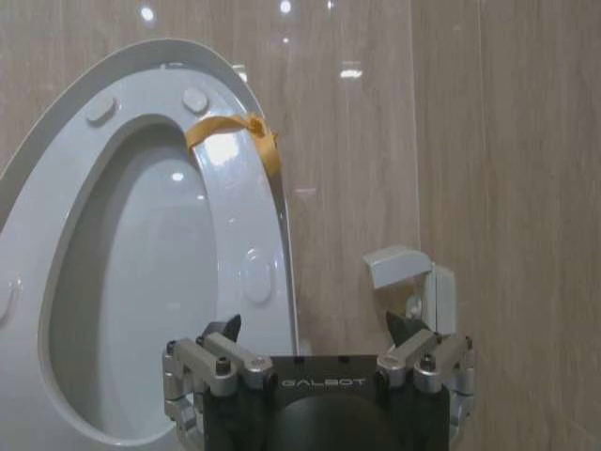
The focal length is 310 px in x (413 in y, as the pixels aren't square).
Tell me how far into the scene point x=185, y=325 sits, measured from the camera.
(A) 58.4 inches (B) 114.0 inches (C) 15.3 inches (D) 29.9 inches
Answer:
C
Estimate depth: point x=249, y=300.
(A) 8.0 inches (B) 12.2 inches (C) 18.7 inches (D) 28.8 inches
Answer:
B
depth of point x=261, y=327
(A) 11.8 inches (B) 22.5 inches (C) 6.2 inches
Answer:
A
